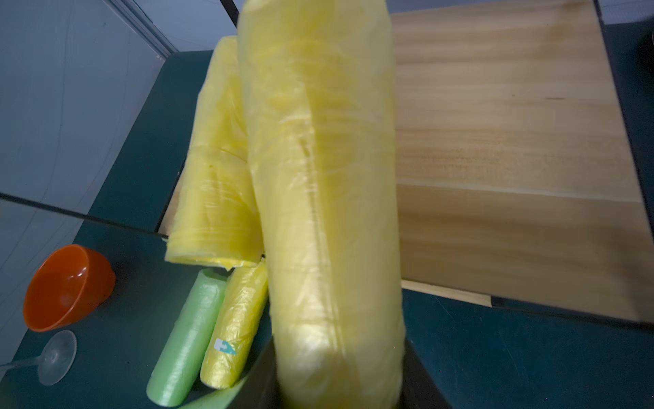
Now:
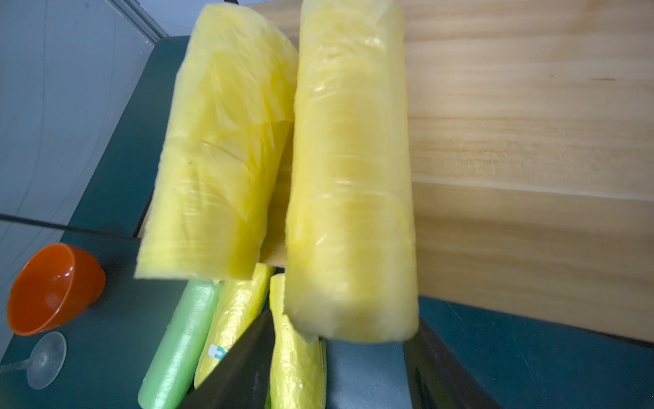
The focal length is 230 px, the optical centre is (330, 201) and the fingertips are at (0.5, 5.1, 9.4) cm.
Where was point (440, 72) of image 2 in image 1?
[421, 90]
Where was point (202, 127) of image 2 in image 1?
[220, 137]
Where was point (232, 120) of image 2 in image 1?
[243, 132]
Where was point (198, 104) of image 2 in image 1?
[216, 119]
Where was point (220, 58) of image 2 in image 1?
[235, 81]
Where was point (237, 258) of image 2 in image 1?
[247, 243]
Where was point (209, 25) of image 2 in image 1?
[225, 53]
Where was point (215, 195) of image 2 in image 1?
[230, 192]
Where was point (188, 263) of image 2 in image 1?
[209, 245]
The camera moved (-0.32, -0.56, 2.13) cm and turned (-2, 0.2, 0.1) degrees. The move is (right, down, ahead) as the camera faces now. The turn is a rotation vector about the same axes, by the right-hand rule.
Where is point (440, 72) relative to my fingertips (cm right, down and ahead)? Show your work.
In image 1: (421, 90)
Lens distortion: small
Without the rotation = (421, 90) rotated by (2, -0.2, -0.1) degrees = (421, 80)
Parallax in x = 421 - 440 = -19 px
Pixels from centre = 421 - 330 = 91 px
Depth = (focal length × move right - pixels from centre × move ahead) / parallax = (230 × (-0.32) - 91 × 2.13) / (-19) = (-73.6 - 193.83) / (-19) = -267.43 / (-19) = 14.1 cm
Right of the camera ≈ 6.8 cm
Down from the camera ≈ -7.4 cm
From the fingertips = (right, down, depth) - fingertips = (6.8, -7.4, 14.1) - (0.5, 5.1, 9.4) = (6.3, -12.5, 4.7) cm
Would the fingertips close on that exact spot? no
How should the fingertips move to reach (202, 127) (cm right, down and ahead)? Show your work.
In image 1: (220, 137)
Lens distortion: small
Without the rotation = (220, 137) rotated by (2, -0.2, -0.1) degrees = (218, 128)
Parallax in x = 218 - 202 = 16 px
Pixels from centre = 218 - 330 = -112 px
Depth = (focal length × move right - pixels from centre × move ahead) / parallax = (230 × (-0.32) - (-112) × 2.13) / 16 = (-73.6 - (-238.56)) / 16 = 164.96 / 16 = 10.3 cm
Right of the camera ≈ -5.8 cm
Down from the camera ≈ -3.1 cm
From the fingertips = (right, down, depth) - fingertips = (-5.8, -3.1, 10.3) - (0.5, 5.1, 9.4) = (-6.3, -8.2, 0.9) cm
Would the fingertips close on that exact spot? no
